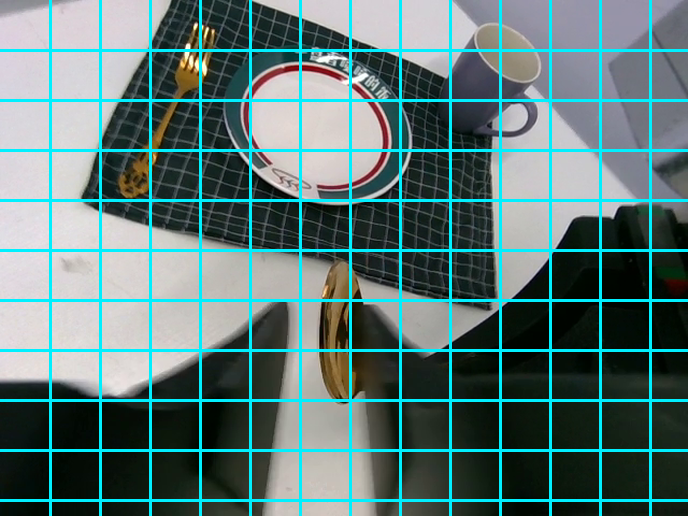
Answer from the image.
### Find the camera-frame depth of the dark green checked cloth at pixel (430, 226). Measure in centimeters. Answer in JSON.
{"value_cm": 44.8}

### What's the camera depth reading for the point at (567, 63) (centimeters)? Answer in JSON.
{"value_cm": 61.5}

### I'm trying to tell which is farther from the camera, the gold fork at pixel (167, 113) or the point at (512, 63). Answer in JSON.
{"value": "point at (512, 63)"}

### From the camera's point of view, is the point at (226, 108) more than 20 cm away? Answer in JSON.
{"value": true}

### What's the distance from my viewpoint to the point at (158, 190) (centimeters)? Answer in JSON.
{"value_cm": 37.3}

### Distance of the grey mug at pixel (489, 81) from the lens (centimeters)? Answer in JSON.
{"value_cm": 43.4}

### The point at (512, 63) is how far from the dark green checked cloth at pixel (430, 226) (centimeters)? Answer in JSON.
{"value_cm": 21.3}

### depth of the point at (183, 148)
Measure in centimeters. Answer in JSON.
{"value_cm": 39.4}

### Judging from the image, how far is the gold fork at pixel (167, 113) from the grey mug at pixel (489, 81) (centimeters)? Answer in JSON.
{"value_cm": 32.8}

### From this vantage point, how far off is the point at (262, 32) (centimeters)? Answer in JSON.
{"value_cm": 47.9}

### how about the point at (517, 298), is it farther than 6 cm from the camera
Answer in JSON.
{"value": true}

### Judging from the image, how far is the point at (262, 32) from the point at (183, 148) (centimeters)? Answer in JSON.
{"value_cm": 18.9}

